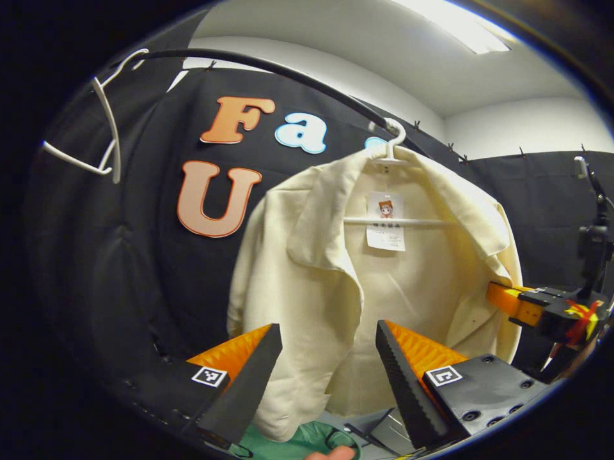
I'm trying to figure out if the point at (440, 119) or the point at (338, 104) is closer to the camera. Which? Tell me briefly. -> Should be the point at (338, 104).
Is the point at (222, 355) in front of the point at (230, 273), as seen from the camera? -> yes
How far from the camera would you say the point at (187, 141) is? Tell me briefly. -> Approximately 0.715 meters.
farther from camera: the point at (307, 294) or the point at (405, 372)? Answer in a sentence. -> My answer is the point at (307, 294).
Taking depth into account, what's the distance between the point at (307, 294) and the point at (338, 104)? Answer in a sentence. -> That's roughly 1.135 meters.
How much distance lies between the point at (405, 372) and the point at (187, 141), point to point? Answer in a sentence. -> I get 1.020 meters.
What is the direct line distance between the point at (440, 119) and the point at (230, 273)? Tell me briefly. -> ~2.933 meters
